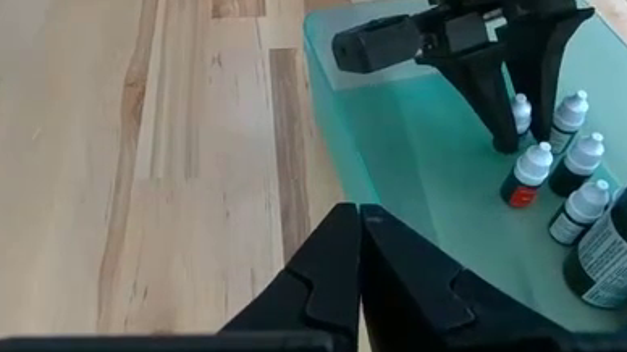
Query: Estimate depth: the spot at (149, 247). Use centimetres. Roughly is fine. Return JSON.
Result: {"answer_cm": 29}
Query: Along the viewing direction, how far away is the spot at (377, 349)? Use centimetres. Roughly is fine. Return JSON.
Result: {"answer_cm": 9}
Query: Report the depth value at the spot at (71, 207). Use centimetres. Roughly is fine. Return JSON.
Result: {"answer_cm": 31}
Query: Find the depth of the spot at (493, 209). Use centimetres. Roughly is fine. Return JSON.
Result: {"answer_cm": 32}
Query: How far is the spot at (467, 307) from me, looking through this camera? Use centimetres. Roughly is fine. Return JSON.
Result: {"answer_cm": 6}
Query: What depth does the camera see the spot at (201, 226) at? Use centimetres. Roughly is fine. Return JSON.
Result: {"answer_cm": 30}
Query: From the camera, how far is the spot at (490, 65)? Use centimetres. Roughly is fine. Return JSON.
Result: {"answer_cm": 28}
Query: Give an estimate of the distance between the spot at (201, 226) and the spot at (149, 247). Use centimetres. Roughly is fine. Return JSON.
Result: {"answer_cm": 3}
